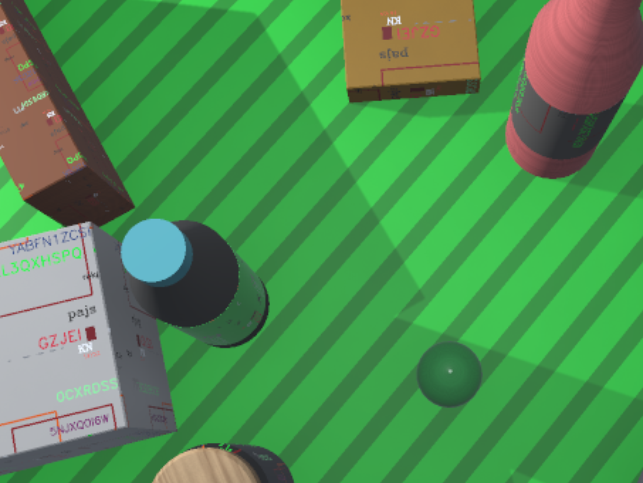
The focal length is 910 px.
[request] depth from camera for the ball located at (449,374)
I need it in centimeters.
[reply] 52.2 cm
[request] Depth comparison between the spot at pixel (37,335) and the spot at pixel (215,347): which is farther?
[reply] the spot at pixel (215,347)
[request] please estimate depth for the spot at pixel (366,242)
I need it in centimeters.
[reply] 58.6 cm
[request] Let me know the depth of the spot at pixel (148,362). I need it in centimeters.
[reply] 54.5 cm
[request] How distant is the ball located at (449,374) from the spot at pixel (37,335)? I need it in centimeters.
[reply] 22.5 cm
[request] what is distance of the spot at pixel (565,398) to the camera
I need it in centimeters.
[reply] 55.0 cm
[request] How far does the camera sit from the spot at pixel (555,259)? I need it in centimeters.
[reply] 57.0 cm
